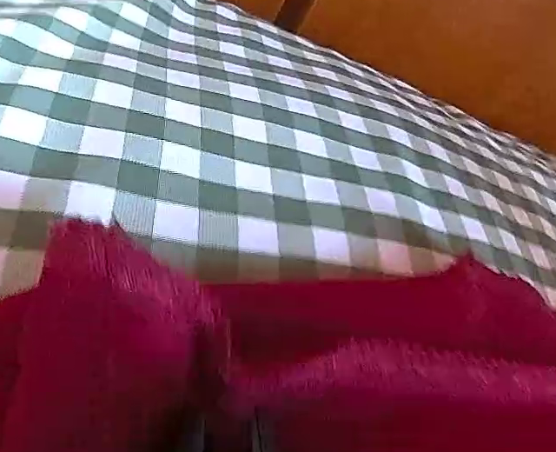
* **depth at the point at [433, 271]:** 21 centimetres
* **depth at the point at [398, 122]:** 30 centimetres
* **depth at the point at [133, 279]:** 12 centimetres
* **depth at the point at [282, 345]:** 15 centimetres
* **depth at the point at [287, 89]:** 27 centimetres
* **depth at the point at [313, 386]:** 14 centimetres
